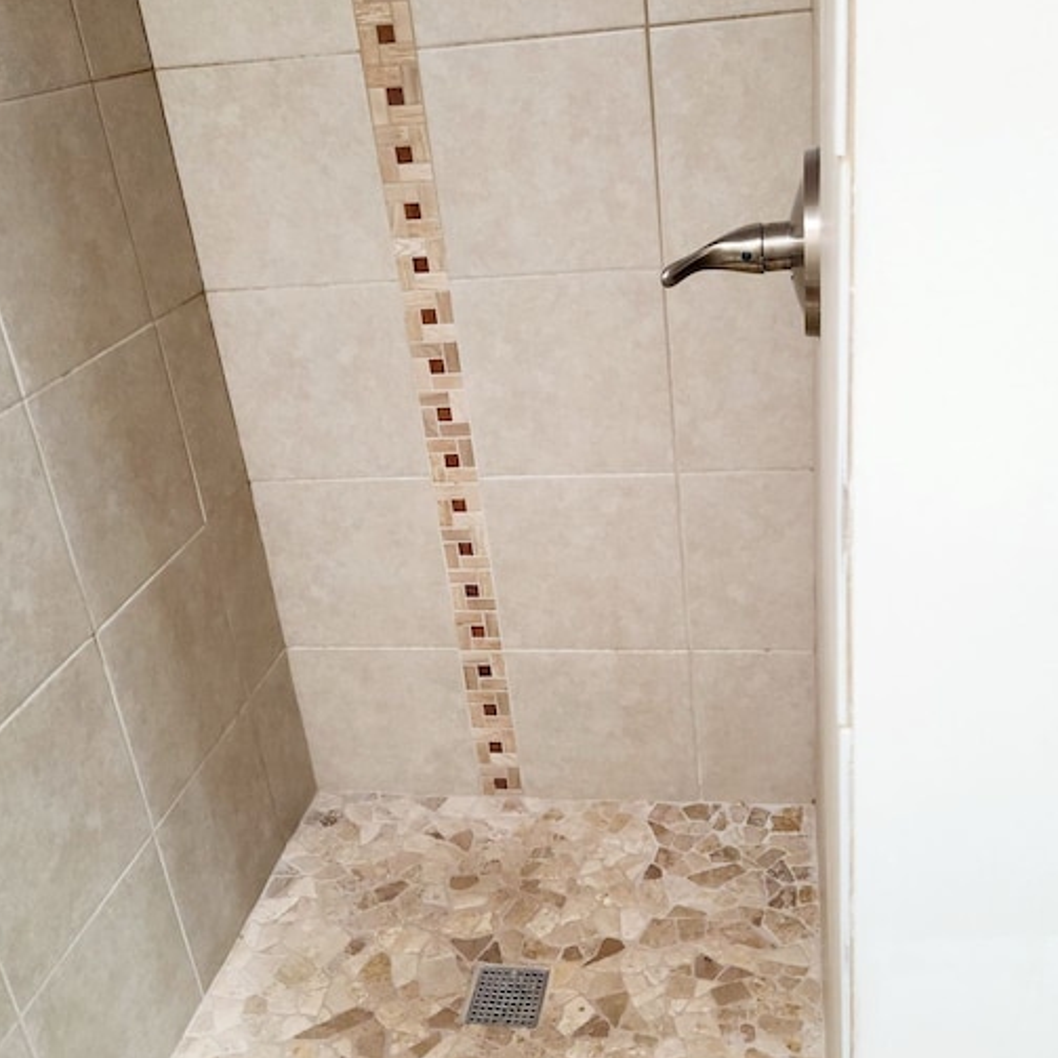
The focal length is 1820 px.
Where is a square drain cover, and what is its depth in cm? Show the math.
Location: (507, 995)
Edges: (465, 1008), (547, 983)
Apparent span = √((547 - 465)² + (1008 - 983)²) = 86 px
Actual span ≈ 11.0 cm
Depth = focal length · actual span / apparent span = 1820 · 11.0 / 86 = 232.8 cm
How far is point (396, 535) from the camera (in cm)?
252.8
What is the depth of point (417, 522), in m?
2.51
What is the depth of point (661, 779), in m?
2.64
